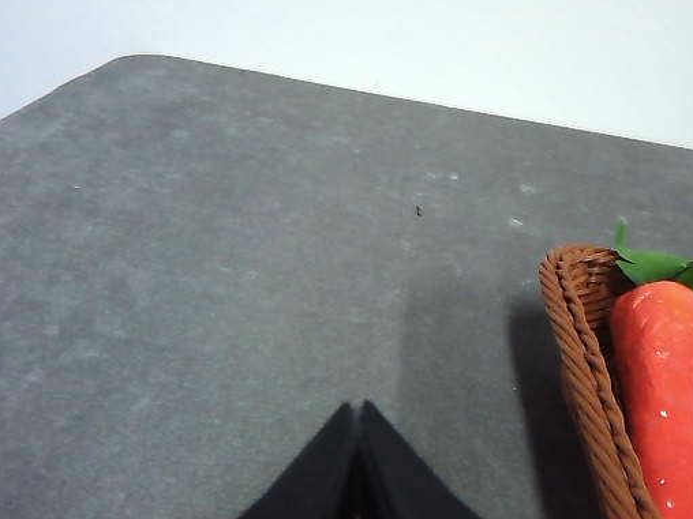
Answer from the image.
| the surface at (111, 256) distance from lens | 15 inches. |
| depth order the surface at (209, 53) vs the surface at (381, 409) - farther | The surface at (209, 53). |
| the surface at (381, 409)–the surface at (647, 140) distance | 23 inches. |
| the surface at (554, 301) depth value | 11 inches. |
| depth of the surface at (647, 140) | 29 inches. |
